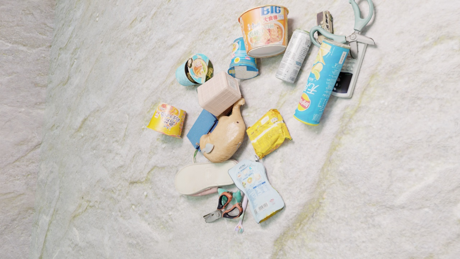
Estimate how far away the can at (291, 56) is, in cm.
93.2
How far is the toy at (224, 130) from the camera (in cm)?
106.1
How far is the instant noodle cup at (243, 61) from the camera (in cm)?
105.1
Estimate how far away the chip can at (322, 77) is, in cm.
83.5
